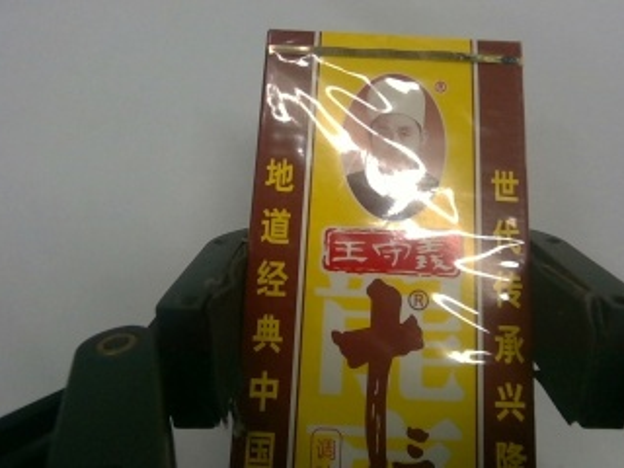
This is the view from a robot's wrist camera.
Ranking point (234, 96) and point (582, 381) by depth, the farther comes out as point (234, 96).
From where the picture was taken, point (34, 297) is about 14.1 cm away.
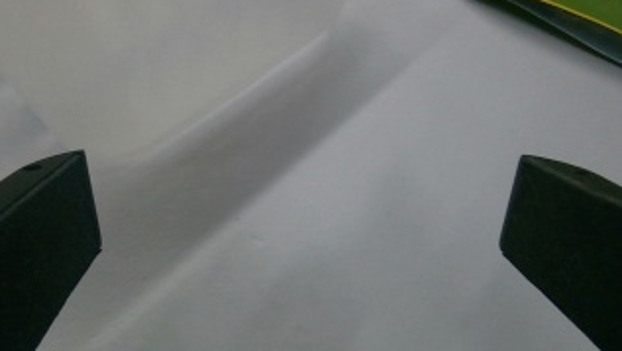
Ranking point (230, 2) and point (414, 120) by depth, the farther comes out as point (414, 120).
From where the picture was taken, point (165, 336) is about 12.2 cm away.
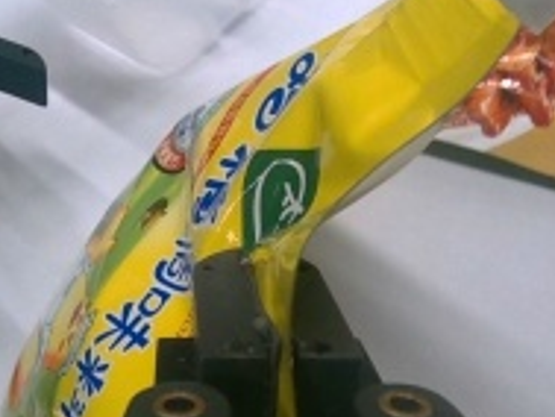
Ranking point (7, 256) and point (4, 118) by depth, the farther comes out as point (4, 118).
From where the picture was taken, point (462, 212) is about 22.3 cm away.
